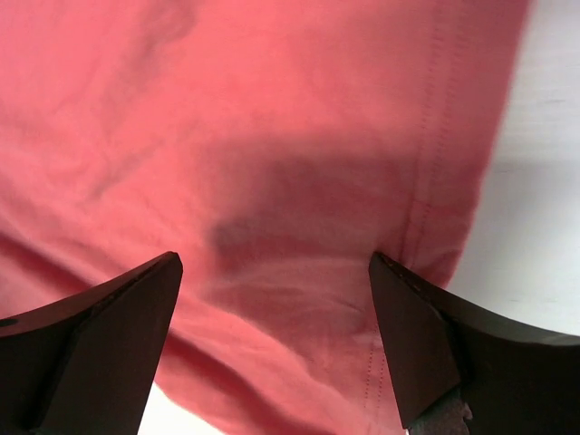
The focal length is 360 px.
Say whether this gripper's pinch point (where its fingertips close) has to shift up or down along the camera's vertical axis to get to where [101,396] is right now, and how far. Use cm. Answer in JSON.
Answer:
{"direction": "down", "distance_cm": 2.7}

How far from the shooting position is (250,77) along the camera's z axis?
12.6cm

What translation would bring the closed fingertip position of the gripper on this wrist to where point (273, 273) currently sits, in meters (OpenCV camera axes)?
(-0.002, 0.007, 0.015)

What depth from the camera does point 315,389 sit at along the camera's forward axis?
195 millimetres

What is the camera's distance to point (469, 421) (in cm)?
7.4

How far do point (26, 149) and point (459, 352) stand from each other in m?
0.208

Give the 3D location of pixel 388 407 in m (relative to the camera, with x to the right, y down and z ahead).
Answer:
(0.052, 0.097, 0.185)

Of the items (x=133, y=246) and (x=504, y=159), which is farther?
(x=133, y=246)

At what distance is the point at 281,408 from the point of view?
0.217 meters

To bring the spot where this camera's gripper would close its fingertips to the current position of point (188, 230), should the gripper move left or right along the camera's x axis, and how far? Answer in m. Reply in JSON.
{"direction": "left", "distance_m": 0.042}

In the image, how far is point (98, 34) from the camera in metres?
0.134

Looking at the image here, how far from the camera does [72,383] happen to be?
7.7 centimetres

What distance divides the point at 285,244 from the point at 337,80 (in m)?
0.070

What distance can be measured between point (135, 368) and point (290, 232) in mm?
76

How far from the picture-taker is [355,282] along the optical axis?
0.154 metres

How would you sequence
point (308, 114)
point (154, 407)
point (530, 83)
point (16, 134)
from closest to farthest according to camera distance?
point (530, 83), point (308, 114), point (16, 134), point (154, 407)

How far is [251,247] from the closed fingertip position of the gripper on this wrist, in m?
0.017

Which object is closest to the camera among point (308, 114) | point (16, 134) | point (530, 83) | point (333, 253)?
point (530, 83)

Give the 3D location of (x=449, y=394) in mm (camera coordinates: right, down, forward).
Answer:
(36, 39, 79)

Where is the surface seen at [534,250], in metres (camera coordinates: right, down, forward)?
(0.086, 0.010, 0.123)

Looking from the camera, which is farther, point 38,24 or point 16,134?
point 16,134

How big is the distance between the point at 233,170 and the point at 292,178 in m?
0.026

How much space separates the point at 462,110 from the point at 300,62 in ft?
0.176

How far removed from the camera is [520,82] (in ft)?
0.324

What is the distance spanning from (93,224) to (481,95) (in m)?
0.187

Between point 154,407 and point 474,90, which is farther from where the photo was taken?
point 154,407

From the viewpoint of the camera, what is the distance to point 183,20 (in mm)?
122
